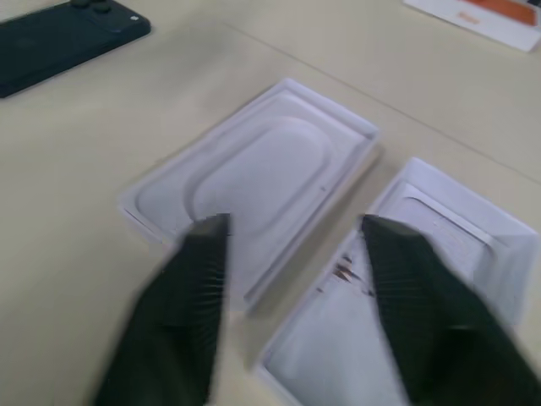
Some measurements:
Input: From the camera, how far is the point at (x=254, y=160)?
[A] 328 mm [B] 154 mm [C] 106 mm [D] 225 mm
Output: D
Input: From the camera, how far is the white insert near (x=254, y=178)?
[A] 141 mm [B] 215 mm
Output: B
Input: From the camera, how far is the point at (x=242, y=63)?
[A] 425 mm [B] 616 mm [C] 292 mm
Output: C
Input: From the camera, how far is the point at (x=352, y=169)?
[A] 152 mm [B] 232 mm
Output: B
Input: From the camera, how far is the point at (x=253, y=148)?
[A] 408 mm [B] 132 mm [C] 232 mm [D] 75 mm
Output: C
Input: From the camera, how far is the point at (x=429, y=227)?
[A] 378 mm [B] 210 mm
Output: B
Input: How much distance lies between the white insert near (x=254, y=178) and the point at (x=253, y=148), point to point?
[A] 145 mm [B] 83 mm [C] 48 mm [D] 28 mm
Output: D
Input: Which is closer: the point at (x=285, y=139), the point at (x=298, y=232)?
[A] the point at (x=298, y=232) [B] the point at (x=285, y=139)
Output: A
